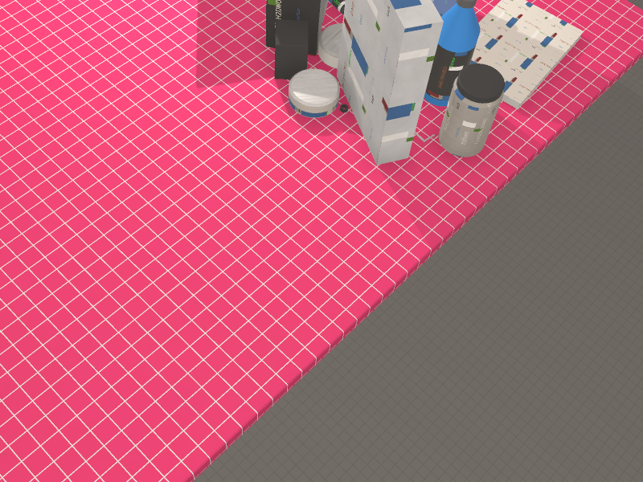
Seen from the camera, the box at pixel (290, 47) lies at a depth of 1.3 m.
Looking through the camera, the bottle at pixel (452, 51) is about 1.2 m away.
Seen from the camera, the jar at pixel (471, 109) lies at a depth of 1.2 m.
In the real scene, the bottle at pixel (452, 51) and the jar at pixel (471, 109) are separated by 0.1 m, point to point.
